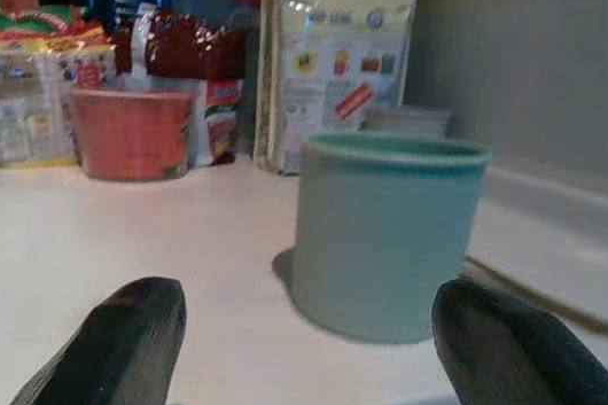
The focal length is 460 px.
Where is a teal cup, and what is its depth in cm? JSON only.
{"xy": [386, 234], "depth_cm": 18.4}
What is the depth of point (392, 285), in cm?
19.2
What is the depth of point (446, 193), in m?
0.177
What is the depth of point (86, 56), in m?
0.495
